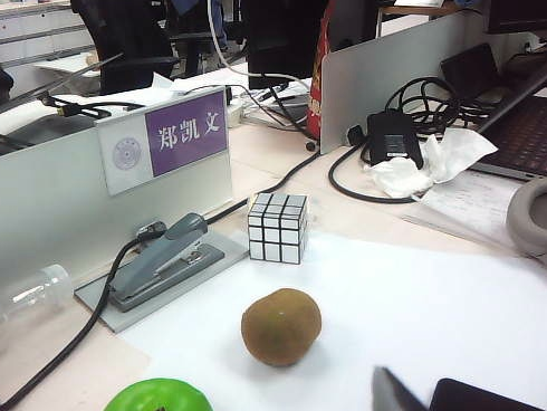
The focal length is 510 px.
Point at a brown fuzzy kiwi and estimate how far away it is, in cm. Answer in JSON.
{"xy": [282, 323], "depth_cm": 40.8}
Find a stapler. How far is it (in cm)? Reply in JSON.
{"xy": [178, 254], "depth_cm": 53.5}
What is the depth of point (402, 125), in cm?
82.9
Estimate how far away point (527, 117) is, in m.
0.835
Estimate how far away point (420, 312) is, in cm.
47.7
